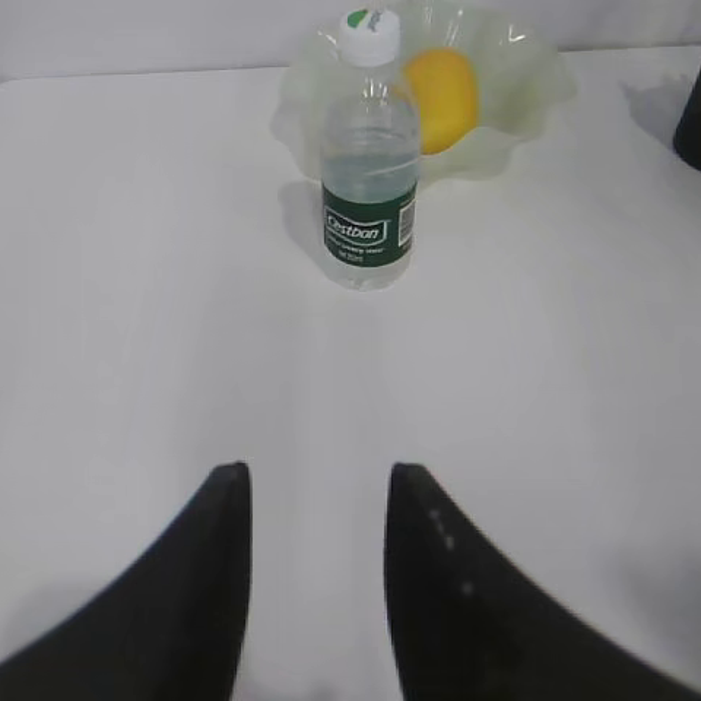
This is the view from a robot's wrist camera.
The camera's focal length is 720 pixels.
Relative to where the gripper currently aims, the bottle lies 3.4 cm right and 3.2 cm up.
The distance between the lens and the bottle is 39.3 cm.
